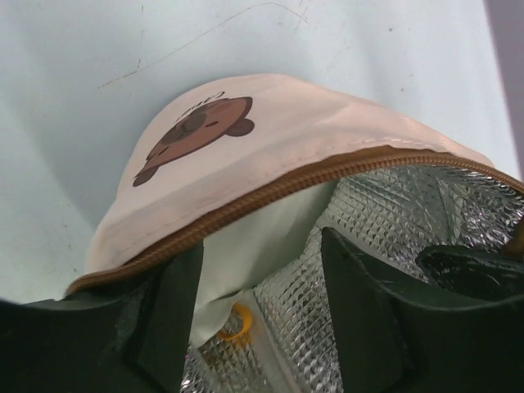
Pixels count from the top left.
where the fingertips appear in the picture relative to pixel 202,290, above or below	above
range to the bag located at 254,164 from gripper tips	2.7 in
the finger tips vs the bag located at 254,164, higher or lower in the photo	lower
